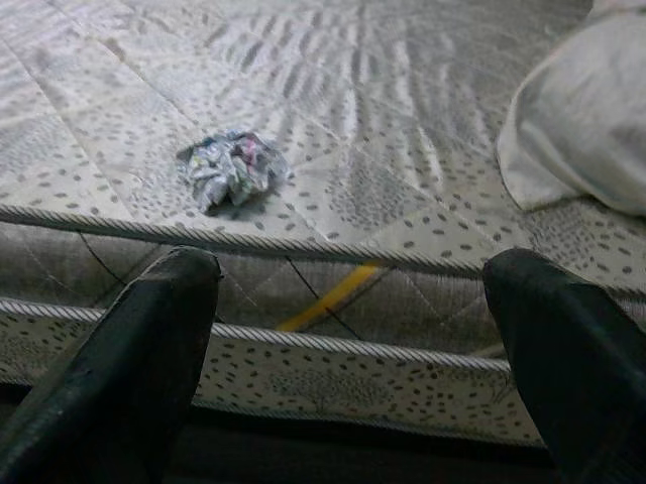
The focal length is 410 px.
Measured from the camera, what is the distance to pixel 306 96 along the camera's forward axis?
0.459 metres

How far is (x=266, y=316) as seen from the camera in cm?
30.1

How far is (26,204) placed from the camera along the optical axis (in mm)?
306

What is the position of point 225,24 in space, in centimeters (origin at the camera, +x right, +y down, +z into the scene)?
(-14.9, -33.3, 62.1)

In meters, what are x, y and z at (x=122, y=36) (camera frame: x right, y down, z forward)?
(-0.277, -0.284, 0.560)

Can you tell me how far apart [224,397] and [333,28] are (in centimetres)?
55.6

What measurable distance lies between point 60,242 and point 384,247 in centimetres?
23.3

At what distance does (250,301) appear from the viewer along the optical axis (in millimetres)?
297

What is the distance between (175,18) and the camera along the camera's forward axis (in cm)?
62.8

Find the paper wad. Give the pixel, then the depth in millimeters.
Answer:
(230,165), 305 millimeters

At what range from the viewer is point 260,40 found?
576 mm

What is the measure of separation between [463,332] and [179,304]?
26.2 centimetres

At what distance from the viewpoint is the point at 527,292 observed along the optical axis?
8.3 cm

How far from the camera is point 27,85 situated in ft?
1.450

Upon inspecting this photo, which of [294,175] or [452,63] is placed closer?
[294,175]

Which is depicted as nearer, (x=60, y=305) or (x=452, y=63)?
(x=60, y=305)

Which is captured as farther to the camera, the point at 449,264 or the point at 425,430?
the point at 425,430
